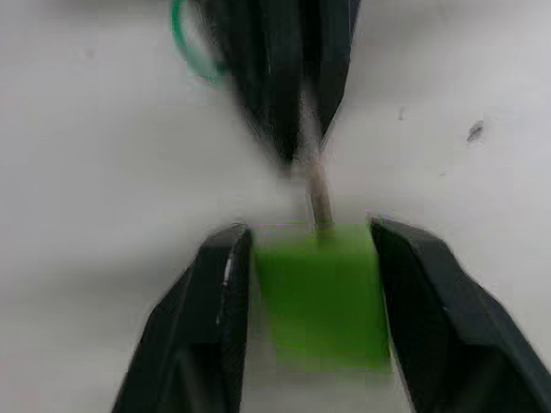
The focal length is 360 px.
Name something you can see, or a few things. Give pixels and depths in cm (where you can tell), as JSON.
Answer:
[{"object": "lace", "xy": [191, 52]}, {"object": "light green block", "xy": [324, 294], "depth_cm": 8.0}]

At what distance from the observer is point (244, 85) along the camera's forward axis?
0.270 ft

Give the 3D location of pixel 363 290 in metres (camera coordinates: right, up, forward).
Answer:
(0.019, -0.018, 0.078)

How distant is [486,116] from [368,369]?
0.08m

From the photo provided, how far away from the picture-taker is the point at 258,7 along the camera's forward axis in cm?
7.3

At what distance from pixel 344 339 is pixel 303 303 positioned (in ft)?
0.04

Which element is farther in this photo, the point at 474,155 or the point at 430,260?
the point at 474,155

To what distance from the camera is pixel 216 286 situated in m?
0.07

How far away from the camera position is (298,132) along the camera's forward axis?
0.278 ft

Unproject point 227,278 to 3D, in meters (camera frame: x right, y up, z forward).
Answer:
(-0.009, -0.013, 0.068)

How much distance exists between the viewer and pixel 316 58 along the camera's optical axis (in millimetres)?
79

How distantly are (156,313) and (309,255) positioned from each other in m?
0.03

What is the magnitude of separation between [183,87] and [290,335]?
7.3cm

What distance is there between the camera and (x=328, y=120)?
0.09 meters

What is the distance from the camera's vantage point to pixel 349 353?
0.273 feet

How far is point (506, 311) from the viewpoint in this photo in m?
0.06

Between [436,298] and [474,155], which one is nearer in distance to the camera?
[436,298]
